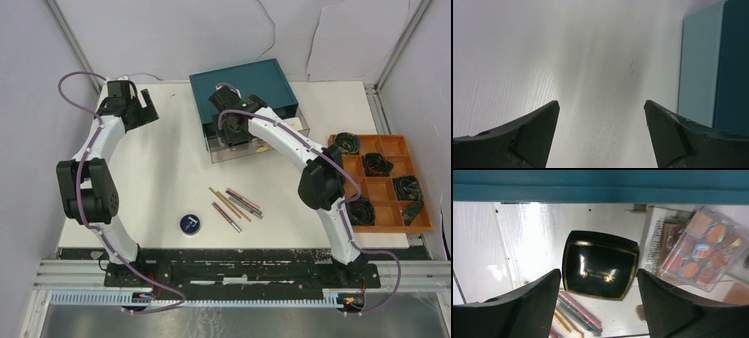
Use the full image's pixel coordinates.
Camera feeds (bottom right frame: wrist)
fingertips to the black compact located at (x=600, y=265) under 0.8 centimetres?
No
